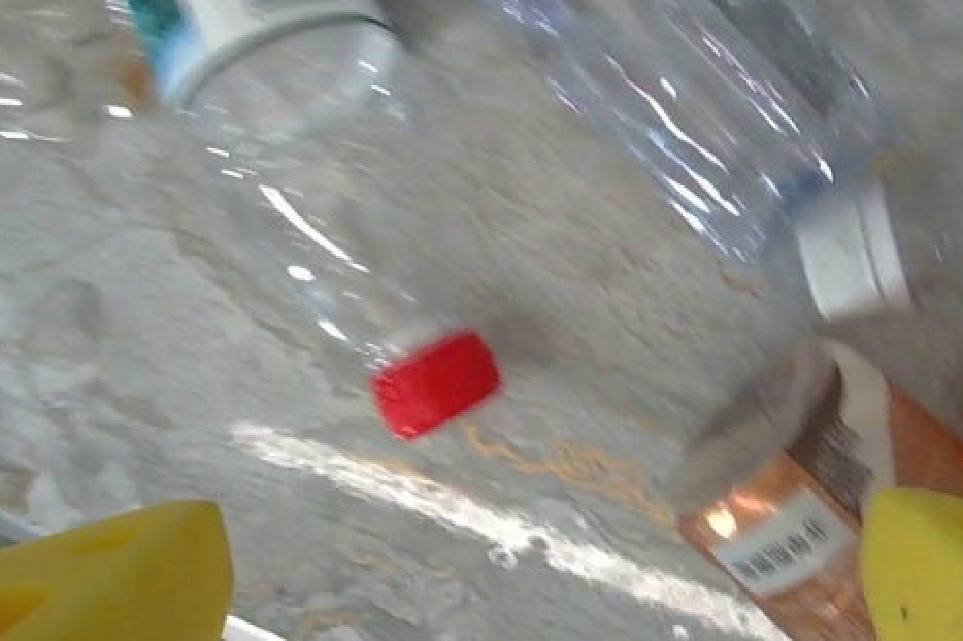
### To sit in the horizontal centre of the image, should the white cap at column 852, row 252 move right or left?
left

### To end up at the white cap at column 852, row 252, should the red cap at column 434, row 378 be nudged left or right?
right

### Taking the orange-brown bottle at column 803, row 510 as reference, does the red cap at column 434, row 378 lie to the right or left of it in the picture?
left

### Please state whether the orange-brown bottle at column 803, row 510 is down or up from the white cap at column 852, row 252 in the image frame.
down

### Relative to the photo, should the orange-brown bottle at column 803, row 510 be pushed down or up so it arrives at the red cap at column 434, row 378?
up

